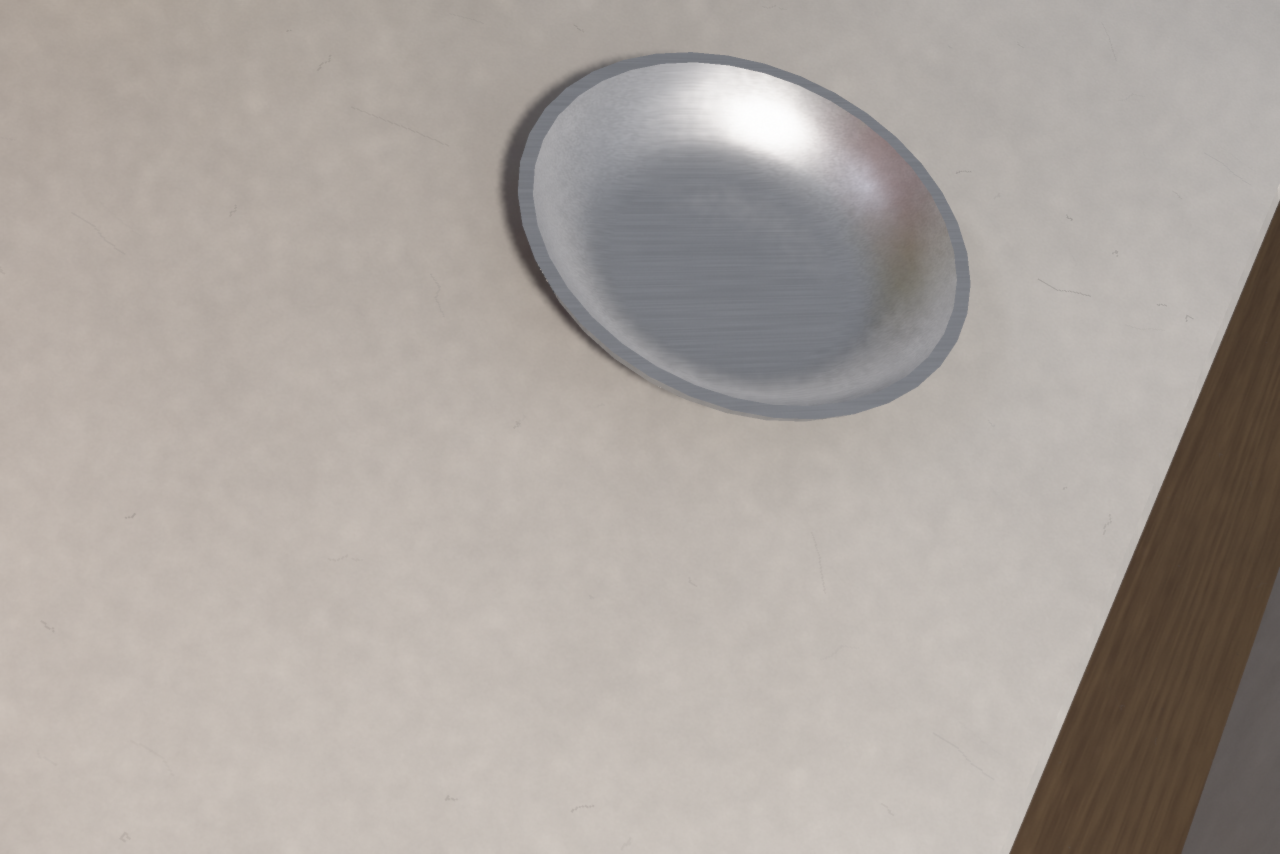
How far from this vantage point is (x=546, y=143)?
384 mm

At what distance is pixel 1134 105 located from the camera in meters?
0.470

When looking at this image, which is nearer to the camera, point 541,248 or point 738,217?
point 541,248

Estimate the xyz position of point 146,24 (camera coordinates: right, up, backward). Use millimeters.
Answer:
(-102, 83, -398)

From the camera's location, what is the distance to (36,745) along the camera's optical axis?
0.998ft

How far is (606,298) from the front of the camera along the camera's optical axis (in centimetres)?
38.3

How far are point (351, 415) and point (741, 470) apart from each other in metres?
0.076

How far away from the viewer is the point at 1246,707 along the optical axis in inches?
59.58

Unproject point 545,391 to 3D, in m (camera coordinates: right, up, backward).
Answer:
(-0.018, 0.007, -0.372)

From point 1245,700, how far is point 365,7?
1.270 m

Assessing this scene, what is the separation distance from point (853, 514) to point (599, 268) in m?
0.071

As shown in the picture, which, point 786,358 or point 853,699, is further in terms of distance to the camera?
point 786,358

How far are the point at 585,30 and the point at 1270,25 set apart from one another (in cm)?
19.2

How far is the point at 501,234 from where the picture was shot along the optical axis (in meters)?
0.391

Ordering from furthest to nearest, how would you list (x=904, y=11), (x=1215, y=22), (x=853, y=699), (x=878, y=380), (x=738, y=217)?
(x=1215, y=22) → (x=904, y=11) → (x=738, y=217) → (x=878, y=380) → (x=853, y=699)

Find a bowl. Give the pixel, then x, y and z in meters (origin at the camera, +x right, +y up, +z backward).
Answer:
(743, 237), at (0.022, 0.040, -0.404)

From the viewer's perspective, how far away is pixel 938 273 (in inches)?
15.60

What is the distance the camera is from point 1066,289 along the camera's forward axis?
0.427m
